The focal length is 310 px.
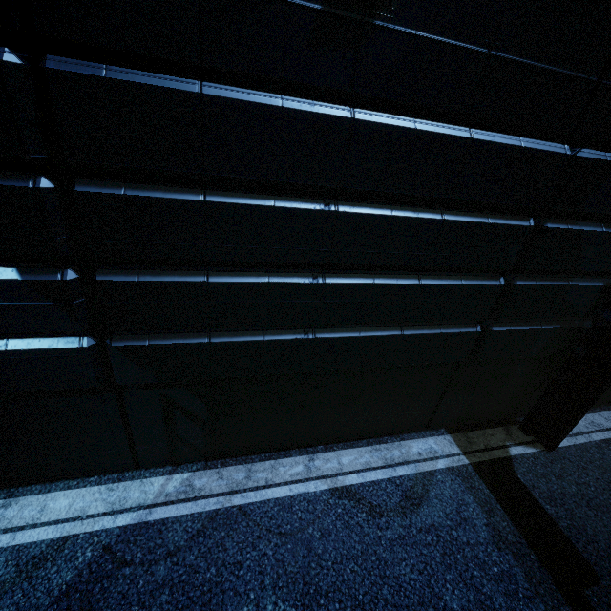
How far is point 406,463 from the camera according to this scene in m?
6.33

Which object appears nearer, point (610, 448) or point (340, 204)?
point (340, 204)

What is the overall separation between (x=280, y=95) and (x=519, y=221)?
3701mm

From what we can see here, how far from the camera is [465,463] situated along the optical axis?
6516mm

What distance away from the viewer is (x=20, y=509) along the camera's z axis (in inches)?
188

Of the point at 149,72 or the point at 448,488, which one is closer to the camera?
the point at 149,72

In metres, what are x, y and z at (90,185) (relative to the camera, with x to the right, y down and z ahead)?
(-2.09, -1.16, 2.96)

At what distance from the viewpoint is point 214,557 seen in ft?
15.0

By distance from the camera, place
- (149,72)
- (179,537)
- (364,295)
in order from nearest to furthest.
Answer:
1. (149,72)
2. (364,295)
3. (179,537)

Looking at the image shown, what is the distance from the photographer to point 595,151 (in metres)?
4.12

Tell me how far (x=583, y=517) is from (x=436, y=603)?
3.68 m

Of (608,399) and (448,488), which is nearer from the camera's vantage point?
(448,488)

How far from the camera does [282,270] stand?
4035 millimetres

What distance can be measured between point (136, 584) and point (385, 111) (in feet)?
22.9

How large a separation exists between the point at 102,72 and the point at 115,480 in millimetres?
5941

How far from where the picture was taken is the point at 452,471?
20.7 feet

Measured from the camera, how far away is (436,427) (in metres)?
7.12

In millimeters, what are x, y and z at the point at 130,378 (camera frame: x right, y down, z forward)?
(-2392, 997, 4172)

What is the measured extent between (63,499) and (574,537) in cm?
886

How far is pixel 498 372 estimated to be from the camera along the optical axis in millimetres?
6562

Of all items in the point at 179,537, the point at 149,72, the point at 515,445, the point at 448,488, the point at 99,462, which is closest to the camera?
the point at 149,72

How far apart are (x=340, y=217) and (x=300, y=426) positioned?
4.11 m

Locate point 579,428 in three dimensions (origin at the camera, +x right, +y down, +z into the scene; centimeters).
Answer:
(701, 314, 783)
